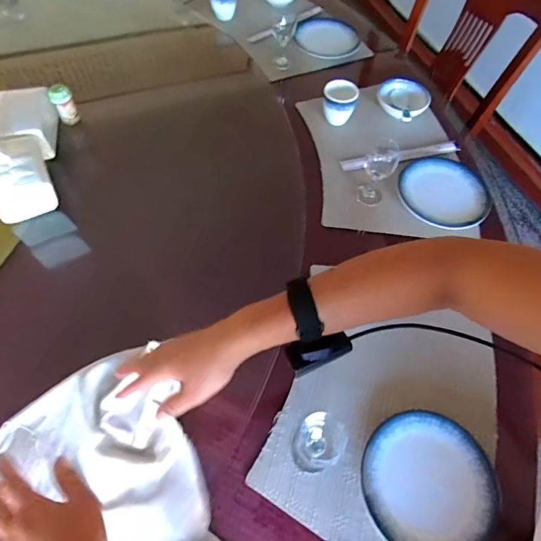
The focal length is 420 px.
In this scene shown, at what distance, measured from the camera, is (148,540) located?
1.689 ft

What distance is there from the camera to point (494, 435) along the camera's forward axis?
619mm

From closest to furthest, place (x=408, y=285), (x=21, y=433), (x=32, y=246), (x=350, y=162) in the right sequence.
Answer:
(x=408, y=285)
(x=21, y=433)
(x=32, y=246)
(x=350, y=162)

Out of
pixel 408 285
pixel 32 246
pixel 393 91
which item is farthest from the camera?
pixel 393 91

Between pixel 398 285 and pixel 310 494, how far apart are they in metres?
0.34

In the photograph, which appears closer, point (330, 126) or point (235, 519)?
point (235, 519)

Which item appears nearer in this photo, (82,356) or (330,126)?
(82,356)

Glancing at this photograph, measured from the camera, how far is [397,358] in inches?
26.62

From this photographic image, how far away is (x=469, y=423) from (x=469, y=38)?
1.08 metres

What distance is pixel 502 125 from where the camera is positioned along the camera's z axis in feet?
5.63

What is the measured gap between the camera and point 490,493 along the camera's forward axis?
1.881ft

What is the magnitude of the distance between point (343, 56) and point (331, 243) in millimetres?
555

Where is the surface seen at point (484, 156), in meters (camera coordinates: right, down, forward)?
(0.912, -0.490, 1.749)

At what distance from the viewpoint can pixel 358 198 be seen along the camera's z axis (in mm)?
823

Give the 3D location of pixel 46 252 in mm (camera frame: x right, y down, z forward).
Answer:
(-423, -36, 806)

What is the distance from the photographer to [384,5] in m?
2.13

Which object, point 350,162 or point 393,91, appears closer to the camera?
point 350,162

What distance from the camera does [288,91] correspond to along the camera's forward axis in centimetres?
105.1

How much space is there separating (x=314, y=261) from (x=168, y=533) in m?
0.45

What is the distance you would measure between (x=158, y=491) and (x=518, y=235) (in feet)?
5.79

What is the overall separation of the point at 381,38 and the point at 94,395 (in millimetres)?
1113

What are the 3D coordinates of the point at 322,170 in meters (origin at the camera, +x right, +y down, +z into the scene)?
(0.107, -0.206, 0.850)

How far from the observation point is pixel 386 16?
2106mm
